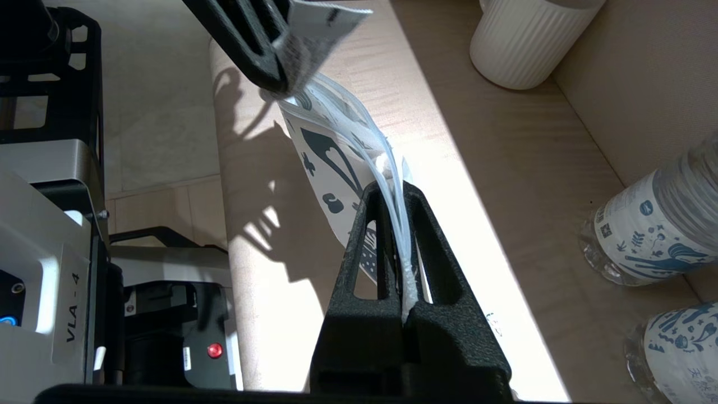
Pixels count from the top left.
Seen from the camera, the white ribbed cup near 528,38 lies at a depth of 32 cm.
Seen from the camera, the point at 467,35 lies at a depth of 41 cm.
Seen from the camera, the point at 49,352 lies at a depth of 26 cm.
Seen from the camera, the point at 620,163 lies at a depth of 34 cm.
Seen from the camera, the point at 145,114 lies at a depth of 124 cm.
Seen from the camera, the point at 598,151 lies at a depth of 35 cm.
